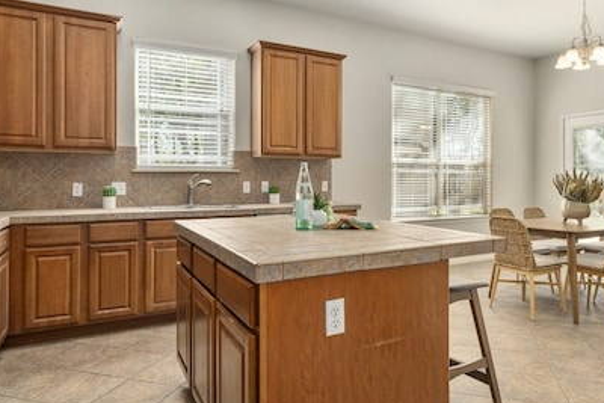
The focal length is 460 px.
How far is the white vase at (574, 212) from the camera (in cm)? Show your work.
Edges: (561, 210), (591, 210)
Actual size ≈ 27.2 cm
Size in pixels = 591 - 561 = 30 px
Distance = focal length · actual size / size in pixels = 460 · 27.2 / 30 = 417.1 cm
